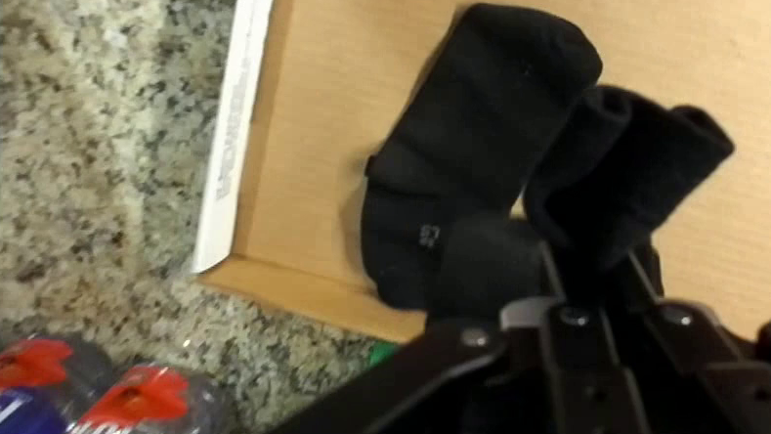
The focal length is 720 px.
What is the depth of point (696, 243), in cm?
41.5
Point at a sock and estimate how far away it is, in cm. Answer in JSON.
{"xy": [515, 68], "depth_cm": 37.5}
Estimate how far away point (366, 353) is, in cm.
44.5
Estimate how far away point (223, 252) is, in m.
0.413
